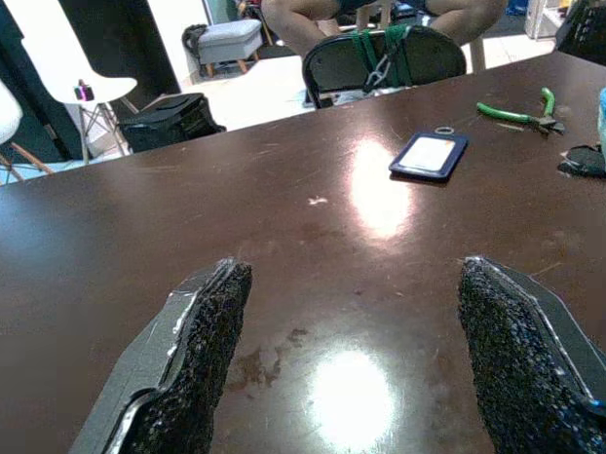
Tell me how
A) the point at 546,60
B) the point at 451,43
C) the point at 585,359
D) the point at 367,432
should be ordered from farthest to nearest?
1. the point at 451,43
2. the point at 546,60
3. the point at 367,432
4. the point at 585,359

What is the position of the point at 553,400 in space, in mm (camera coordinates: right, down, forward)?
(42, 29, 65)

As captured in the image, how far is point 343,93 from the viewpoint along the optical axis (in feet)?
3.414

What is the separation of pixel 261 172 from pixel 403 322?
0.301 m

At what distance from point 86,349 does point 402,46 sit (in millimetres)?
850

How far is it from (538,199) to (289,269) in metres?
0.250

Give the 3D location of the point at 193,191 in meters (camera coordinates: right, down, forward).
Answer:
(-0.143, -0.046, 0.520)

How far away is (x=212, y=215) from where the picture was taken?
1.520 ft

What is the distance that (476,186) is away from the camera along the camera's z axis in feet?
1.362

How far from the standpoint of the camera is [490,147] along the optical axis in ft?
1.548

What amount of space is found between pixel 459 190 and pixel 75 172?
1.887ft

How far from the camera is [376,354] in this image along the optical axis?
0.910 feet

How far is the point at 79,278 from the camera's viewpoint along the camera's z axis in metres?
0.414

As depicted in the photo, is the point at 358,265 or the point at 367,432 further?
the point at 358,265

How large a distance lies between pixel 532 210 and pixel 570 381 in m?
0.352

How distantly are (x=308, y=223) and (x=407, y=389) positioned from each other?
0.206 m

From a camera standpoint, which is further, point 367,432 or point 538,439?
point 367,432

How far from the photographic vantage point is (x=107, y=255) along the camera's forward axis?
438 millimetres

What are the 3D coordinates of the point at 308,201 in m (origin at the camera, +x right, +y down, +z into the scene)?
(0.006, -0.029, 0.451)

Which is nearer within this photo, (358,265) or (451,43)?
(358,265)

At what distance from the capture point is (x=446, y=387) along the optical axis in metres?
0.248

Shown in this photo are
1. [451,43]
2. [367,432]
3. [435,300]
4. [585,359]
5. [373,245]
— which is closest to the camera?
[585,359]

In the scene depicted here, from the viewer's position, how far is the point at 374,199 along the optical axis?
0.431 meters
